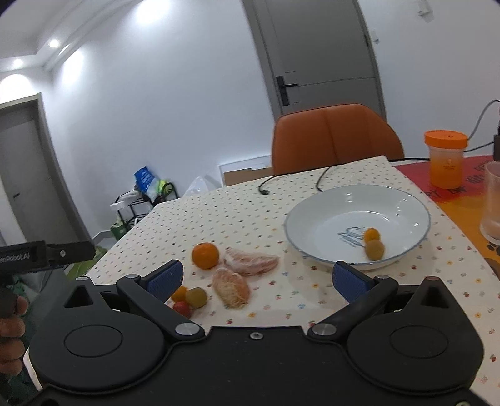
the peeled segments distance from lens = 30.1 cm.
the peeled segments aperture needed = 3.4 cm.
Distance (the peeled segments located at (252,261), the plate located at (403,203)) = 24.6 cm.
camera depth of the plate = 31.1 cm.
